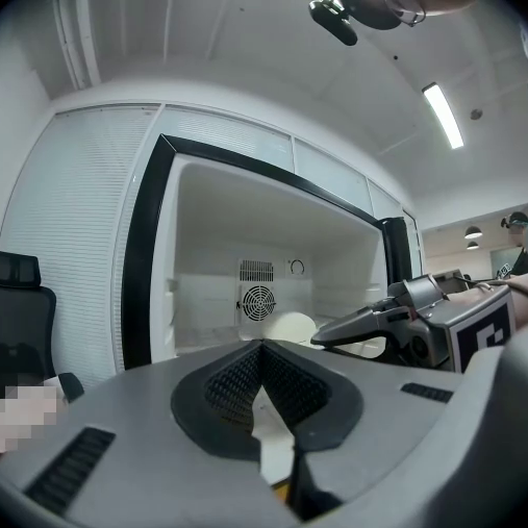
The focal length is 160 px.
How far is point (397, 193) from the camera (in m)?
1.970
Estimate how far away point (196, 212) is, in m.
0.187
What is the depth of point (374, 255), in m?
0.280
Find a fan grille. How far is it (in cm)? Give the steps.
Location: (257, 300)
Edge pixels: (246, 315), (270, 291)
Apparent size = √((270 − 246)² + (315 − 291)²) = 34 px
Physical size ≈ 7.6 cm
Distance from the camera = focal length × physical size / apparent size = 160 × 7.6 / 34 = 35.8 cm
